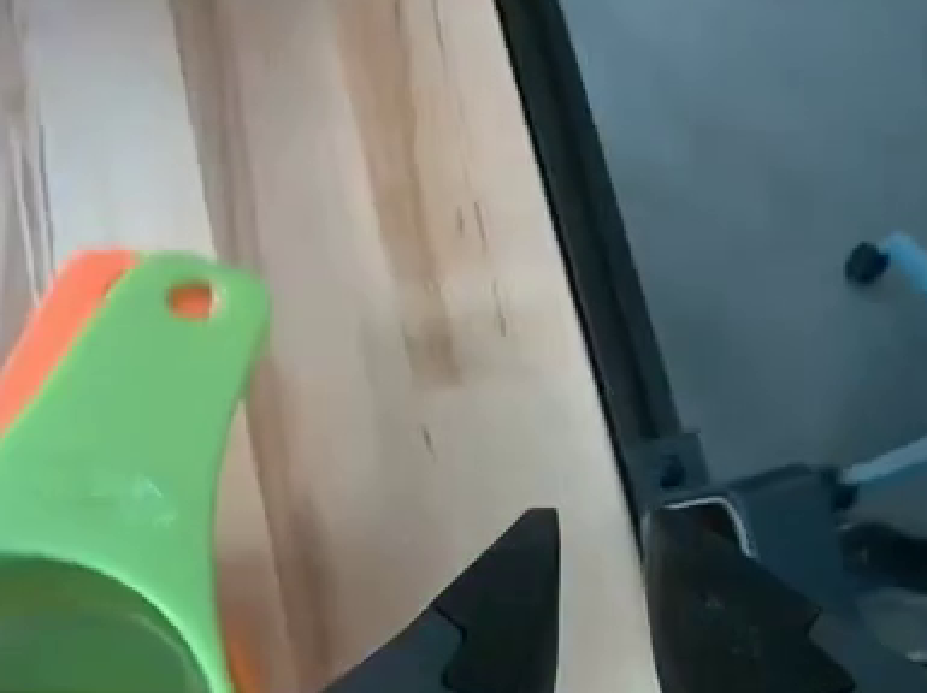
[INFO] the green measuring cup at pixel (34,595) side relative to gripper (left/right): left
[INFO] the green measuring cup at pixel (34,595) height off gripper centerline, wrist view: 0.024 meters down
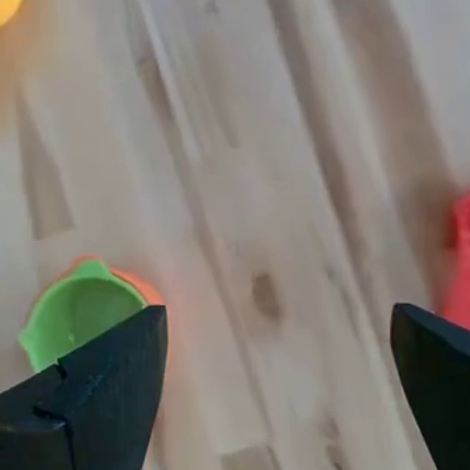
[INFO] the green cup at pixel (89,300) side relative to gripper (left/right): left
